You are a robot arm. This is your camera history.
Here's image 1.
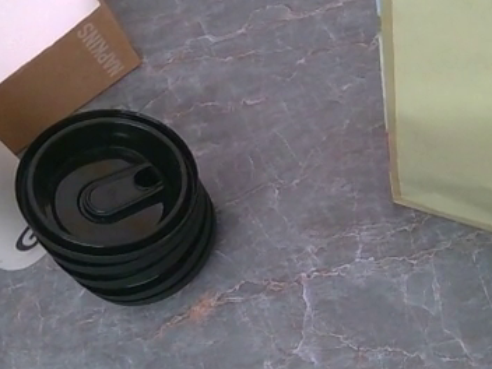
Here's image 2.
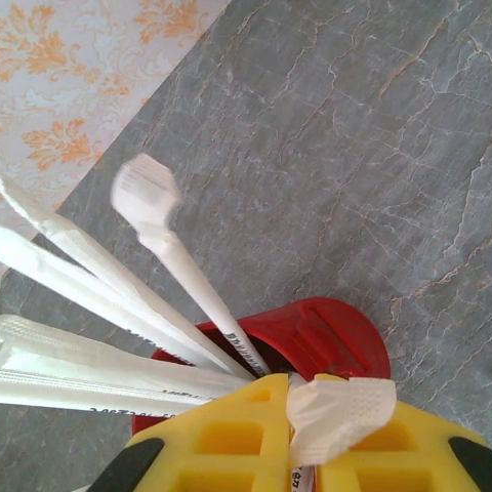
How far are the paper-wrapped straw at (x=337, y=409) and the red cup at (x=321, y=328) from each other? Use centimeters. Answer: 12.0 cm
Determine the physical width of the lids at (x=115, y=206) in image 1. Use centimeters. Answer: 8.8 cm
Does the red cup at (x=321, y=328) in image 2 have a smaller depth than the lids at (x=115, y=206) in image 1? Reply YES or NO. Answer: YES
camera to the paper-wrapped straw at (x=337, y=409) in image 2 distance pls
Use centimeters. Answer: 6.8 cm
